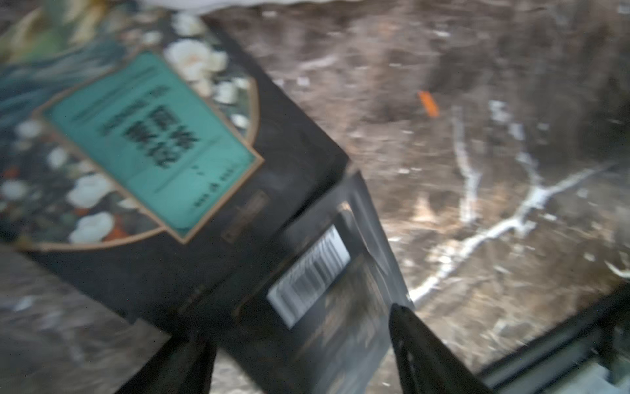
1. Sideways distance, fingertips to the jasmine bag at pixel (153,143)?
Just about 4.6 cm left.
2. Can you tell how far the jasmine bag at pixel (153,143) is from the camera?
Approximately 6.5 cm.
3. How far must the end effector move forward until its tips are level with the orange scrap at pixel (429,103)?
It's 6.9 cm.
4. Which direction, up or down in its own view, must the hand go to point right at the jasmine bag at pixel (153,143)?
Up, in the image.
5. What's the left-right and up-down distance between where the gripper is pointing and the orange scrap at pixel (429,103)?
Just 6.7 cm right and 7.3 cm up.
